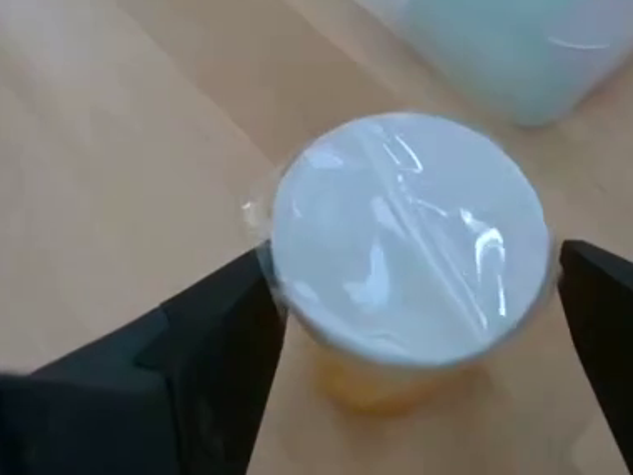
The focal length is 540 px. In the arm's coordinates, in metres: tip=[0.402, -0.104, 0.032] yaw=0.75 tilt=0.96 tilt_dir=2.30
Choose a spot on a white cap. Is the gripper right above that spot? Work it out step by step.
White cap: at (410, 234)
Spot straight below the gripper: (434, 268)
Offset right in the picture ≈ -0.006 m
Offset up in the picture ≈ -0.002 m
Picture right, in the arm's axes = (cos(yaw), sin(yaw)) = (cos(0.75), sin(0.75)) = (0.732, 0.682)
Picture up, in the arm's axes = (-sin(yaw), cos(yaw)) = (-0.682, 0.732)
Move = offset right × picture right + offset up × picture up = -0.006 × (0.732, 0.682) + (-0.002) × (-0.682, 0.732) = (-0.003, -0.006) m
Goal = tip + move = (0.402, -0.104) + (-0.003, -0.006) = (0.399, -0.110) m
Length of the move = √((-0.003)² + (-0.006)²) = 0.007 m
Lined up (within 0.02 m)? 0.007 < 0.02, so yes
